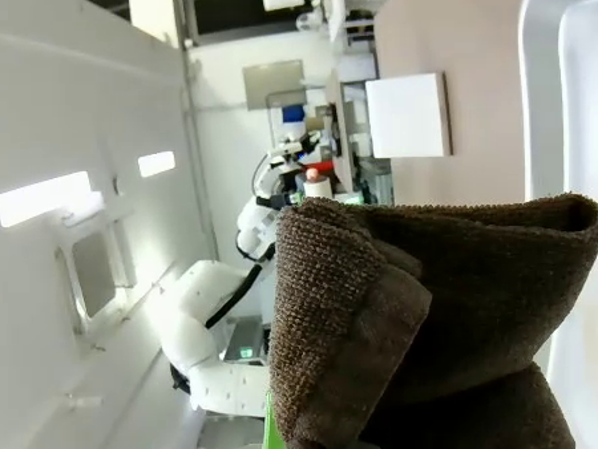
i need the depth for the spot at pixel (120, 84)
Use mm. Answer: Roughly 4122 mm.
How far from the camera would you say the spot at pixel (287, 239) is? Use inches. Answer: Roughly 4.5 in.
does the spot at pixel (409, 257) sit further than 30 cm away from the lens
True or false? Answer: False.
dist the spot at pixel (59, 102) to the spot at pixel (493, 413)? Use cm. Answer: Roughly 347.3 cm.
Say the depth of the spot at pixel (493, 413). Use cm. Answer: Roughly 12.5 cm.
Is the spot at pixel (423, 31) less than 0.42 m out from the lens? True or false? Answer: False.
